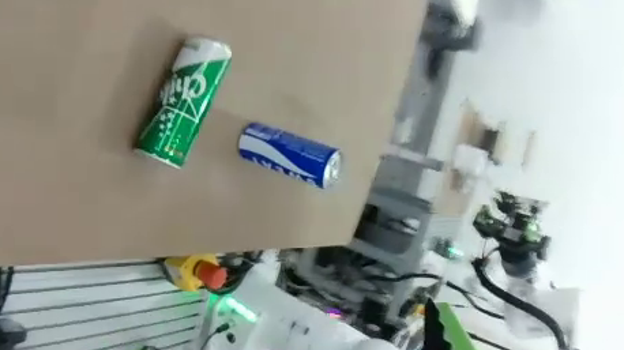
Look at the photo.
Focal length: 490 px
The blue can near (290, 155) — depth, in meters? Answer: 0.595 meters
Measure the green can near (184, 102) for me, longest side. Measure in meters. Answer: 0.130 meters
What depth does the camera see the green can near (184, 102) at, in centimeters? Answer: 47.1 centimeters
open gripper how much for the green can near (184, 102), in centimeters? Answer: 5.4 centimeters
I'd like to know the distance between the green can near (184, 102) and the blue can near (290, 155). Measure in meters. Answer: 0.172 meters
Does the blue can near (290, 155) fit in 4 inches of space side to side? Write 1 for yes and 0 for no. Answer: 1
